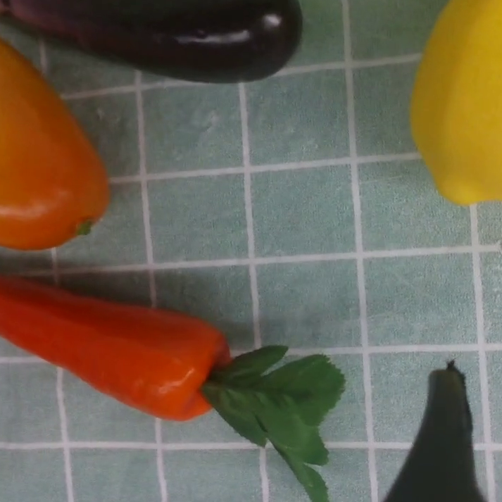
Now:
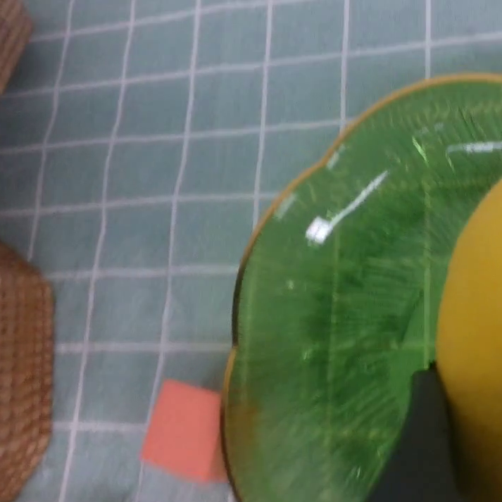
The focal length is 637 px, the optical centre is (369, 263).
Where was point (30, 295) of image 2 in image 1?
out of view
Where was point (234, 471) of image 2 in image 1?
out of view
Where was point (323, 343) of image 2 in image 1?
out of view
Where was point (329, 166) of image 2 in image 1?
out of view
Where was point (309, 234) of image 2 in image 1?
out of view
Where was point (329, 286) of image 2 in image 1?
out of view
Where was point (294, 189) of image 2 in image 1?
out of view
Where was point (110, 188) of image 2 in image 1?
out of view
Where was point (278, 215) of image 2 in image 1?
out of view
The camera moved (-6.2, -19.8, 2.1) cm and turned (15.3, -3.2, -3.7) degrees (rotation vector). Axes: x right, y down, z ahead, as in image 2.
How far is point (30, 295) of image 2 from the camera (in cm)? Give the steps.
Match in image 1: out of view, so can't triangulate
Estimated depth ≈ 35.0 cm
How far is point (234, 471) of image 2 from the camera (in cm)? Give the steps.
Match in image 1: out of view, so can't triangulate
Estimated depth ≈ 27.9 cm
